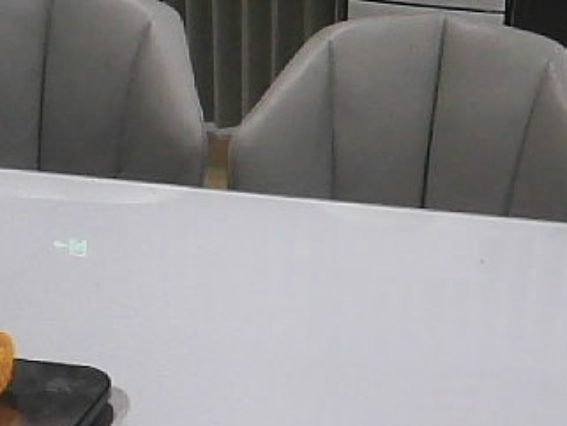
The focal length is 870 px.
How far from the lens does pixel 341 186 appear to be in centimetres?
117.1

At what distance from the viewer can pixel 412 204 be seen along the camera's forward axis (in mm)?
1175

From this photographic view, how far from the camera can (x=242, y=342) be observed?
0.59 metres

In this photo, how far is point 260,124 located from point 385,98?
0.18m

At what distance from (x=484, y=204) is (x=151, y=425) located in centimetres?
73.3

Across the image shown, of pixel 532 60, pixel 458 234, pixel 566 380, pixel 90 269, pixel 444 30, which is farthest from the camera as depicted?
pixel 444 30

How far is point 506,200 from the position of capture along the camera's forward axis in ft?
3.64

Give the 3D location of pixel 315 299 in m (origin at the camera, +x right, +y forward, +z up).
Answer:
(0.024, 0.660, -0.066)

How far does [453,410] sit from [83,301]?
286mm

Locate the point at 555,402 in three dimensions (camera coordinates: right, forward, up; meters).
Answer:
(0.168, 0.518, -0.117)

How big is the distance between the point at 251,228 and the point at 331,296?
16.2 cm

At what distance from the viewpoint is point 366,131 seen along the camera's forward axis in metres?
1.17

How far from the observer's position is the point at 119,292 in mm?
667

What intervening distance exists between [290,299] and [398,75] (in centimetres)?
58.8

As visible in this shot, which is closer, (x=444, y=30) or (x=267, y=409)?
(x=267, y=409)

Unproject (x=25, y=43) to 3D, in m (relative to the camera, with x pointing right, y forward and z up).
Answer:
(-0.342, 1.251, 0.225)

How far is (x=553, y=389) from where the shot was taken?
1.746ft

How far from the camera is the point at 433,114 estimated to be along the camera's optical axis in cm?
116.9

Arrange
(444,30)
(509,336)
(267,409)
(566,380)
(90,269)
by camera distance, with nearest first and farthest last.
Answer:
(267,409)
(566,380)
(509,336)
(90,269)
(444,30)

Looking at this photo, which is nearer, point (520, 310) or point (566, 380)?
point (566, 380)

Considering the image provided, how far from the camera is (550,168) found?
3.433ft

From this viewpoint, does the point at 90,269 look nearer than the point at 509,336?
No

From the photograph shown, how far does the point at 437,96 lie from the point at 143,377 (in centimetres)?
73.5
